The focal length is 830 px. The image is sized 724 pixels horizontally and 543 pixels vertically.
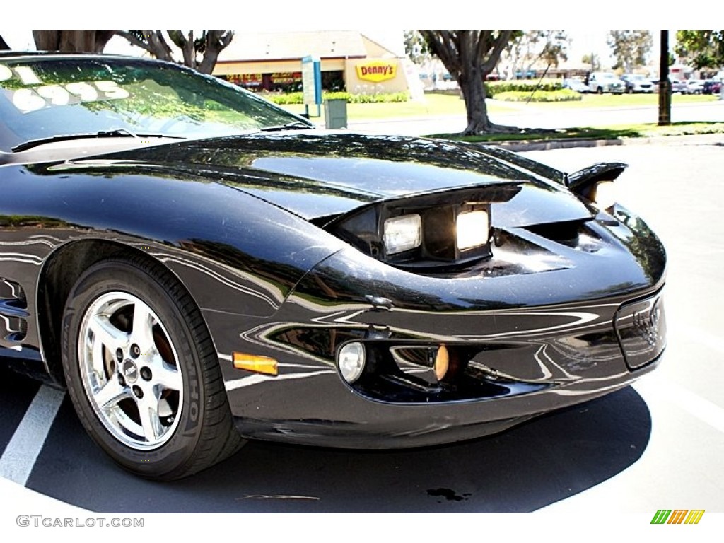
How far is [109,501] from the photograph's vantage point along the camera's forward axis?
263 centimetres

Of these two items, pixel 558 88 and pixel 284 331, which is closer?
pixel 284 331

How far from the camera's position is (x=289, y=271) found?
2.34 metres

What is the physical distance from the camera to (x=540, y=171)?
351 centimetres

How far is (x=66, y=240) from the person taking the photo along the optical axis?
275 cm

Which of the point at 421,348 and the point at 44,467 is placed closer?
the point at 421,348

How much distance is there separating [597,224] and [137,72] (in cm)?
221

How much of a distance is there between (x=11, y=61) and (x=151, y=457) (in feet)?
6.75

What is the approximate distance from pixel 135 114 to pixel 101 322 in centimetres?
116

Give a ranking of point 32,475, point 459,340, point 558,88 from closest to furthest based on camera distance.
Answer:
point 459,340, point 32,475, point 558,88

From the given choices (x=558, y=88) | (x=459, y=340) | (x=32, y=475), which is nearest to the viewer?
(x=459, y=340)

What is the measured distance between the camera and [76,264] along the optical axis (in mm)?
2883

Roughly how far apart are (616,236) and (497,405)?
0.94 m

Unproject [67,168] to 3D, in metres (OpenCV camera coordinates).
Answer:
(-1.05, -0.37, 2.96)

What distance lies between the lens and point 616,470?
2766 millimetres

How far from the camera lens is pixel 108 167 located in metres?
2.87

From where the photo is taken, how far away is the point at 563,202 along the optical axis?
3119 millimetres

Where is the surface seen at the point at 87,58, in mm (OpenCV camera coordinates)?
(-1287, -999, 3895)

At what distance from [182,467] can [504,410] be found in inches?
40.2

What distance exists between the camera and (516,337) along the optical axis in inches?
94.2

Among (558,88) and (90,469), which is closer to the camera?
(90,469)

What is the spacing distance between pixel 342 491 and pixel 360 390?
505 mm

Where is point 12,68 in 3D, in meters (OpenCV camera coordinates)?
(-1.52, -0.88, 3.62)
